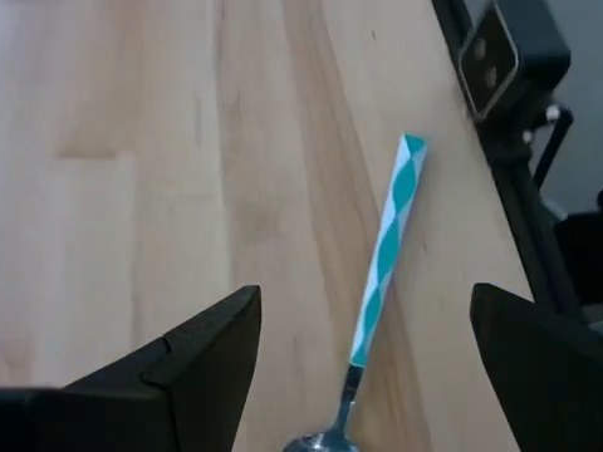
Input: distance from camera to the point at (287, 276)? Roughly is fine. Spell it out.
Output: eight inches
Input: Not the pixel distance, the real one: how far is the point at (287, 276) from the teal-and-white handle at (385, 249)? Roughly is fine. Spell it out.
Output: two inches
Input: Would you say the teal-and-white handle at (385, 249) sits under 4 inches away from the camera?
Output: nope
